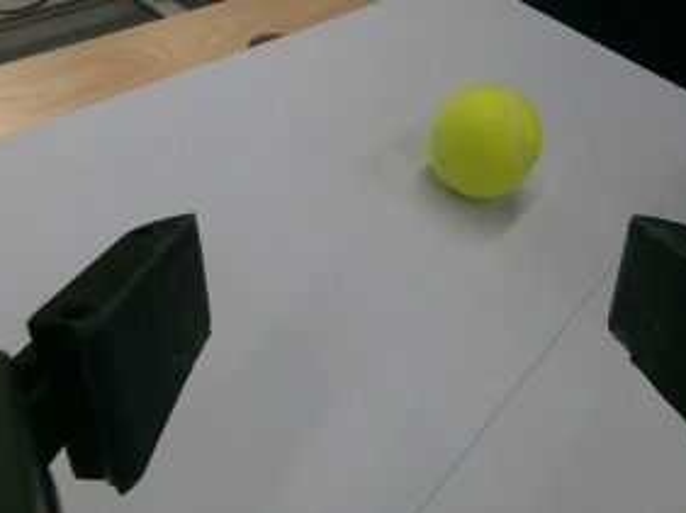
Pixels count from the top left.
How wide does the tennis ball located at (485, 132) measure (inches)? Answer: 2.4
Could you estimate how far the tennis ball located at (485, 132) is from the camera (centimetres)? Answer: 29.1
